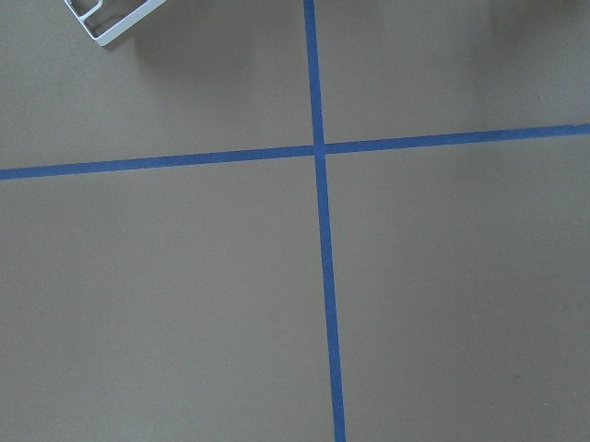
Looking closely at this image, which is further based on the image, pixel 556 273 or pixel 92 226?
pixel 92 226

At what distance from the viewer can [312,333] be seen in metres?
0.393

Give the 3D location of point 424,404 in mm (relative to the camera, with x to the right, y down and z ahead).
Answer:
(116, 164, 384)

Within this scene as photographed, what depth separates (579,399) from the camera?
0.375 metres

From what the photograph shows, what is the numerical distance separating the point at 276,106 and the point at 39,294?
29.0cm

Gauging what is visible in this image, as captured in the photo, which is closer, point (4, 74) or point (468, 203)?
point (468, 203)

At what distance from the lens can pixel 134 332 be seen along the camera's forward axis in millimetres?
403

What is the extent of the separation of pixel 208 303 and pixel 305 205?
12.9cm

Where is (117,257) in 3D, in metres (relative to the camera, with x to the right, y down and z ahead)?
(-0.169, 0.033, 0.407)

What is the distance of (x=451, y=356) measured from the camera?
1.262 ft

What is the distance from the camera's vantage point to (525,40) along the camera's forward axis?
397 millimetres

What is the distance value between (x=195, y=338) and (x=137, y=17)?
0.313 metres

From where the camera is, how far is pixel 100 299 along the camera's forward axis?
406mm

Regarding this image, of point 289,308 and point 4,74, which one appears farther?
point 4,74

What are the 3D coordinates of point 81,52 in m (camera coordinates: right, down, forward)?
(-0.209, -0.168, 0.418)

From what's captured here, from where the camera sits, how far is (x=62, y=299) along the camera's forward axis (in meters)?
0.408

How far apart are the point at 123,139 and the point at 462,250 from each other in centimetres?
33.6

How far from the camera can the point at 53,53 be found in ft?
1.376

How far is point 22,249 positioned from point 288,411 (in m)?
0.297

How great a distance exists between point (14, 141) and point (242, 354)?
0.305 m

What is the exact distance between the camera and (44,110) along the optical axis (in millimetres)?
417
